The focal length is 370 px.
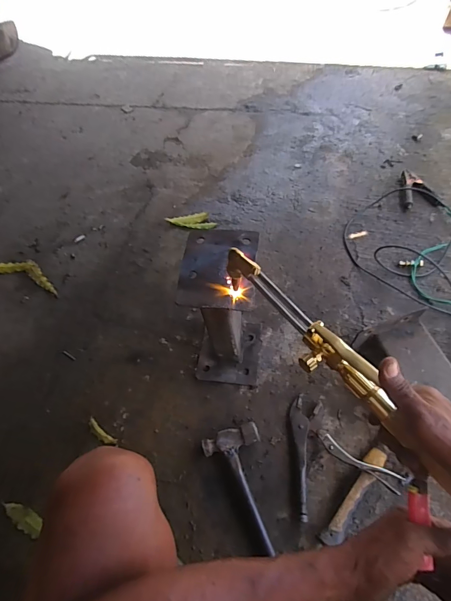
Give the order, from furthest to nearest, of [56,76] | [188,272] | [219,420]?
1. [56,76]
2. [219,420]
3. [188,272]

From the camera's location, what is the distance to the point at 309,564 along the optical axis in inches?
13.26

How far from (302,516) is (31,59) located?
1.791 meters

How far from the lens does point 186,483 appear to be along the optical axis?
65.4 cm

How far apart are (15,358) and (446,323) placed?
0.930m

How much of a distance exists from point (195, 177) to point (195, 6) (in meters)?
1.067

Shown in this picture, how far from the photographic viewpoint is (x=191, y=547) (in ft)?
1.975

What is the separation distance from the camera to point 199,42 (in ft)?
5.357

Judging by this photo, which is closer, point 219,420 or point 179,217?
point 219,420

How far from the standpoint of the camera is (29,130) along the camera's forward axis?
47.45 inches

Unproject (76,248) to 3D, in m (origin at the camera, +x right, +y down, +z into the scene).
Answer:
(-0.387, -0.134, 0.951)

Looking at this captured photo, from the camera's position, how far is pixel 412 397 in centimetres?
33.3

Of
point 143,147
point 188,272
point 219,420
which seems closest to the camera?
point 188,272

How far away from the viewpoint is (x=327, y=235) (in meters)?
0.932

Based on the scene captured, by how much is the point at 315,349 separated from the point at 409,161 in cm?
85.9

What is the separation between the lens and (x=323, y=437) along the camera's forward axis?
2.142ft

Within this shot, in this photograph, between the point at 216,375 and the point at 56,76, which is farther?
the point at 56,76

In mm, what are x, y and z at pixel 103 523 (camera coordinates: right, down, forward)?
(-109, 199, 327)

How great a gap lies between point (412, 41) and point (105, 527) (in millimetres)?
1736

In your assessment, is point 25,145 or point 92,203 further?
point 25,145

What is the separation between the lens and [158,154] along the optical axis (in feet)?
3.701

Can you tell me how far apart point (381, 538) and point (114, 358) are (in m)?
0.598

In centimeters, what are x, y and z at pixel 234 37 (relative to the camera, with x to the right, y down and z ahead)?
(3.8, -114.1, 158.4)
